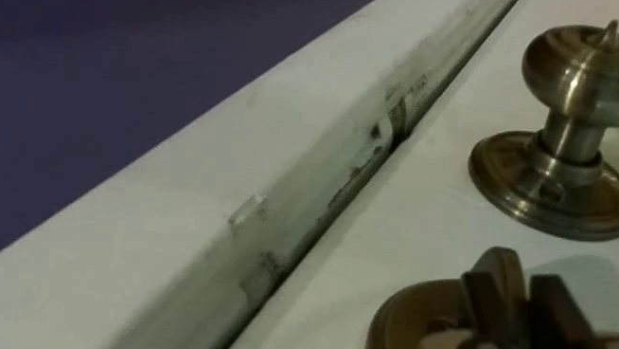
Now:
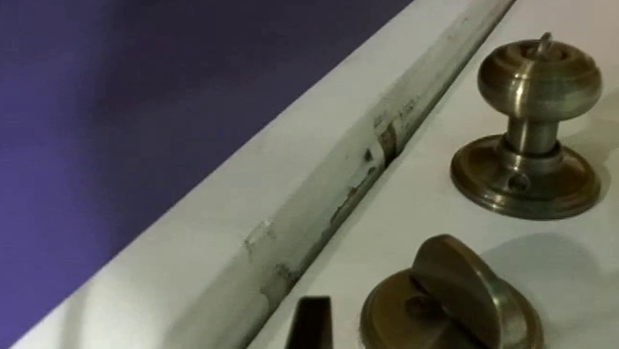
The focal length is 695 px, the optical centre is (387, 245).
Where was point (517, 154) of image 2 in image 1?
[552, 157]
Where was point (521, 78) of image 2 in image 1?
[578, 67]
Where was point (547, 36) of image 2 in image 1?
[614, 25]
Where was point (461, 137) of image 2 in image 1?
[483, 128]
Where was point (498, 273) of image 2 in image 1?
hidden
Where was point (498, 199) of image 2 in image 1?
[521, 205]
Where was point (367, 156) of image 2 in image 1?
[375, 131]
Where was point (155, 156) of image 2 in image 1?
[114, 91]
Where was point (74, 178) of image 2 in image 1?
[5, 103]
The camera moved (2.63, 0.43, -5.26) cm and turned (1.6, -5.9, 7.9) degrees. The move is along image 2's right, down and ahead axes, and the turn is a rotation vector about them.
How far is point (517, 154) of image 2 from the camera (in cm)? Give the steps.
Match in image 1: (552, 157)
Lens distortion: small
Without the rotation = (552, 157) rotated by (-1.6, 5.9, -7.9) degrees = (616, 147)
Disparity in x = 616 - 517 = 99 px
Pixels from centre = 616 - 387 = 229 px
Depth = (focal length * move right - pixels from centre * move ahead) / disparity = (695 * 2.63 - 229 * (-5.26)) / 99 = (1827.85 - (-1204.54)) / 99 = 3032.39 / 99 = 30.6 cm
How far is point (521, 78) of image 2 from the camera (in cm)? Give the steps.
Match in image 1: (578, 67)
Lens distortion: small
Without the rotation = (578, 67) rotated by (-1.6, 5.9, -7.9) degrees = (629, 52)
Disparity in x = 629 - 521 = 108 px
Pixels from centre = 629 - 387 = 242 px
Depth = (focal length * move right - pixels from centre * move ahead) / disparity = (695 * 2.63 - 242 * (-5.26)) / 108 = (1827.85 - (-1272.92)) / 108 = 3100.77 / 108 = 28.7 cm
